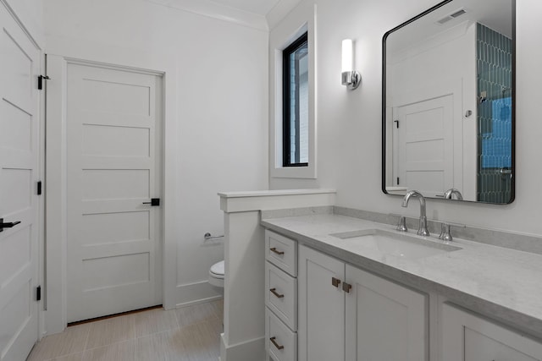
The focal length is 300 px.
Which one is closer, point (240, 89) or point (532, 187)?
point (532, 187)

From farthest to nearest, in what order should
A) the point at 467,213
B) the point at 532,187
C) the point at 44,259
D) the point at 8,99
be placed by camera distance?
the point at 44,259 > the point at 8,99 > the point at 467,213 > the point at 532,187

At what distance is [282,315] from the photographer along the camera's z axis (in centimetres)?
154

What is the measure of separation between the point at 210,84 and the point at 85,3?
1.05 m

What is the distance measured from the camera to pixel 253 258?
69.0 inches

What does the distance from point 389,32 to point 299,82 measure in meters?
1.19

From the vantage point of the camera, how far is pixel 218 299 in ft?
8.70

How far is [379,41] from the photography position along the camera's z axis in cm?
168

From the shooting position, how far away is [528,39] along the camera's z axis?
1.07 metres

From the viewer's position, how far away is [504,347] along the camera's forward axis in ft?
2.17

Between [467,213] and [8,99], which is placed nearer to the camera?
[467,213]

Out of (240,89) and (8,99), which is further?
(240,89)

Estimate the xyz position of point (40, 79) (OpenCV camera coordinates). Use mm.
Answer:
(-1553, -684, 1986)

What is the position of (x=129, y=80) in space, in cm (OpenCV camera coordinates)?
(-114, -81, 238)

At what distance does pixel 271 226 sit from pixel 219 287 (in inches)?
33.7

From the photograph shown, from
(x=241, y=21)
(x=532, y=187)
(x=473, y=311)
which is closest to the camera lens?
(x=473, y=311)

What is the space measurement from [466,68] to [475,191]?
1.71 feet

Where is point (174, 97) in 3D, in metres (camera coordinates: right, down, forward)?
(-0.80, -0.69, 2.46)

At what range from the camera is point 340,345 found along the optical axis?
1.16 meters

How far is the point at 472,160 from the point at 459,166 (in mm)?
61

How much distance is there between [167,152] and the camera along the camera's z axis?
2418 millimetres

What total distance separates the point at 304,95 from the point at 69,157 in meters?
1.95

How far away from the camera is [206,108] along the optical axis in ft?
8.54
